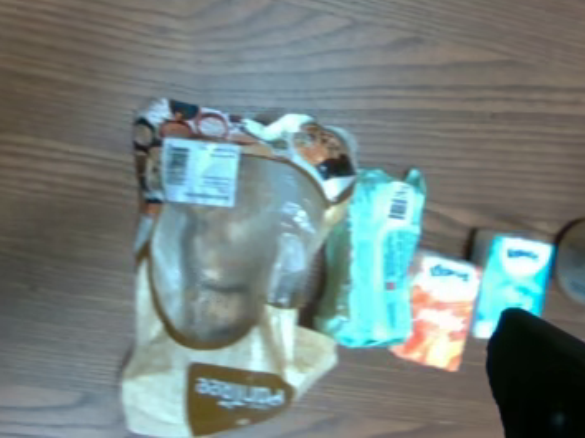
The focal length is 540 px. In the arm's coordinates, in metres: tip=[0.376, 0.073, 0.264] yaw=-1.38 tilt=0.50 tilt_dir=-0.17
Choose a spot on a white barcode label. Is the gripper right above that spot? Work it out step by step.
White barcode label: pixel (200, 164)
Spot straight below the gripper: (154, 196)
Offset right in the picture: about 0.027 m
Offset up in the picture: about 0.021 m
Picture right, in the arm's axes = (cos(yaw), sin(yaw)) = (cos(-1.38), sin(-1.38)) = (0.190, -0.982)
Picture up, in the arm's axes = (-sin(yaw), cos(yaw)) = (0.982, 0.190)
Move = offset right * picture right + offset up * picture up = 0.027 * (0.190, -0.982) + 0.021 * (0.982, 0.190) = (0.026, -0.023) m
Goal = tip + move = (0.376, 0.073) + (0.026, -0.023) = (0.402, 0.050) m
Distance to move = sqrt(0.026^2 + (-0.023)^2) = 0.035 m
Lined up (within 0.02 m)? 0.035 >= 0.02, so no
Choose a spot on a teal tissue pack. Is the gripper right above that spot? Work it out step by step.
Teal tissue pack: pixel (366, 304)
Spot straight below the gripper: (154, 196)
Offset right in the picture: about 0.135 m
Offset up in the picture: about -0.070 m
Picture right, in the arm's axes = (cos(yaw), sin(yaw)) = (cos(-1.38), sin(-1.38)) = (0.190, -0.982)
Picture up, in the arm's axes = (-sin(yaw), cos(yaw)) = (0.982, 0.190)
Move = offset right * picture right + offset up * picture up = 0.135 * (0.190, -0.982) + (-0.070) * (0.982, 0.190) = (-0.043, -0.146) m
Goal = tip + move = (0.376, 0.073) + (-0.043, -0.146) = (0.333, -0.073) m
Distance to move = sqrt((-0.043)^2 + (-0.146)^2) = 0.152 m
Lined up (within 0.02 m)? 0.152 >= 0.02, so no
